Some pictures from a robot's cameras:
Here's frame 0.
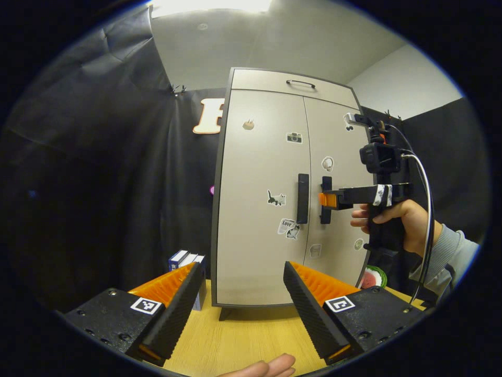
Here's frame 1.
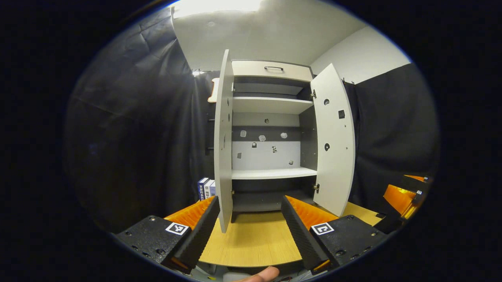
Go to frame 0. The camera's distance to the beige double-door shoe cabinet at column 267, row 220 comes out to 16.5 inches.
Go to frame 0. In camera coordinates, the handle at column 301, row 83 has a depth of 18.9 inches.
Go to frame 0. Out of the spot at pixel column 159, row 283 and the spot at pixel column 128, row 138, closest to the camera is the spot at pixel column 159, row 283.
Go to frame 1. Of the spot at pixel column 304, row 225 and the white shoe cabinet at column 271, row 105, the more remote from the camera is the white shoe cabinet at column 271, row 105.
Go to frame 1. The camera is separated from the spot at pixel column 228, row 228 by 20.6 inches.
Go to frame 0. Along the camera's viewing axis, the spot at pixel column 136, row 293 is 2.7 inches out.
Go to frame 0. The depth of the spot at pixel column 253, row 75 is 18.6 inches.
